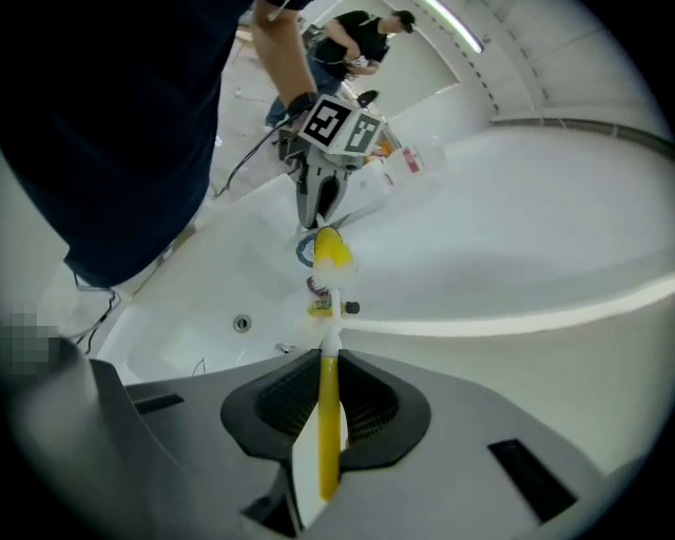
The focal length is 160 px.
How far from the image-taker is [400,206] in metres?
1.03

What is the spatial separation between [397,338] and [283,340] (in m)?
0.39

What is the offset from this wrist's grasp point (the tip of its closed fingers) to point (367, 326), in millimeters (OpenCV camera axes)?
(142, 180, 520)

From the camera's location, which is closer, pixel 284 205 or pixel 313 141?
pixel 313 141

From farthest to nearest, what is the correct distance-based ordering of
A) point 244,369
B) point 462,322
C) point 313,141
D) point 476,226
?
point 476,226 → point 462,322 → point 313,141 → point 244,369

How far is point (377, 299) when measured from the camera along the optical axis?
51.5 cm

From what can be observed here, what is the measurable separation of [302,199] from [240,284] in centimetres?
45.7

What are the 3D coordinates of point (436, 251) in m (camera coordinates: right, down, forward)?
(0.357, -0.064, 0.504)

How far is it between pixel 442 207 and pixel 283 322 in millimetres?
900

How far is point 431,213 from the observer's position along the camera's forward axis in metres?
0.71

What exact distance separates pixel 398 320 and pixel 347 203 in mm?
1159

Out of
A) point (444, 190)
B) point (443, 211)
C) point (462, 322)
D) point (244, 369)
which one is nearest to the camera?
point (244, 369)

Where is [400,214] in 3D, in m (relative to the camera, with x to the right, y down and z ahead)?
(0.408, -0.344, 0.920)

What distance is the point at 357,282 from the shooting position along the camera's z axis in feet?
2.18

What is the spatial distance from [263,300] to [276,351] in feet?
0.69

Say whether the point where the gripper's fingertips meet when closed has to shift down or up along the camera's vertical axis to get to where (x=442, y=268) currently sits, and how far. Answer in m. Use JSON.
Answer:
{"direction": "up", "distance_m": 0.057}

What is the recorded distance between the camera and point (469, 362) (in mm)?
318

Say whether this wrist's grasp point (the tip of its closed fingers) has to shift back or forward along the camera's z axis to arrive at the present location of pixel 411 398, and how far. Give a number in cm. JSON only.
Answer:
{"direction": "back", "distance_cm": 5.9}

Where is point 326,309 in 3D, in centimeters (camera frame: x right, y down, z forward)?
(-2.5, 12.2, 47.9)

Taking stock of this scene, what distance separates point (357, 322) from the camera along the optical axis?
657mm

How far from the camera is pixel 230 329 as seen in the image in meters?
0.49

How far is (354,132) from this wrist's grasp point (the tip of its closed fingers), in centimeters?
22.9

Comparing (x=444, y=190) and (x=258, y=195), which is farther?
(x=444, y=190)

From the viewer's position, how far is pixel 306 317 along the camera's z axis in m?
0.55

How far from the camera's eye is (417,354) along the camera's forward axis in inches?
17.10

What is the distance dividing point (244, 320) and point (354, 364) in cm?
56.9

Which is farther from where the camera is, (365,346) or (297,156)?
(365,346)
